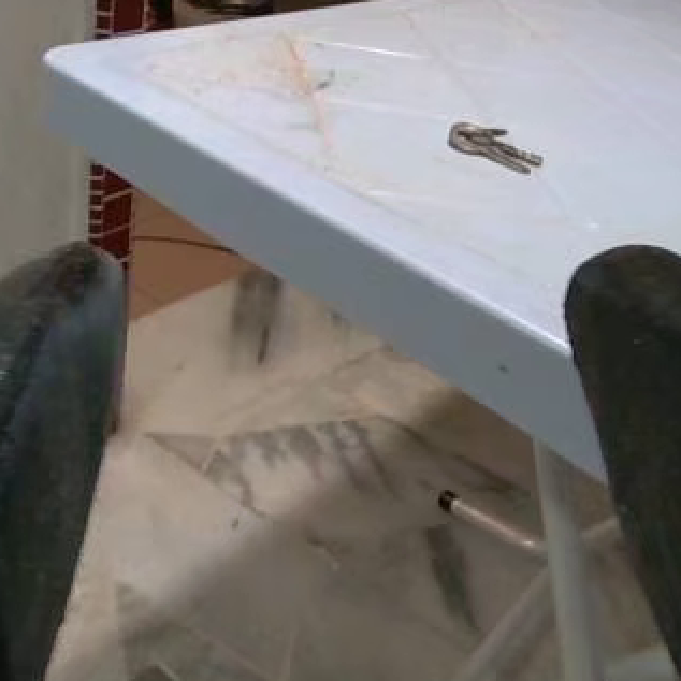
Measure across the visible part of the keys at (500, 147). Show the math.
Real size ≈ 5.2 cm
Opposite edges: (449, 130), (543, 162)
Apparent size = √((543 − 449)² + (162 − 130)²) = 99 px
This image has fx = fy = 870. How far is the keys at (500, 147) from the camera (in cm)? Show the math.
Distance = focal length × real size ÷ apparent size = 870 × 5.2 ÷ 99 = 45.7 cm
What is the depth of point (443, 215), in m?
0.39
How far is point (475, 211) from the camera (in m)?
0.39
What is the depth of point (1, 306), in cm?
7.7
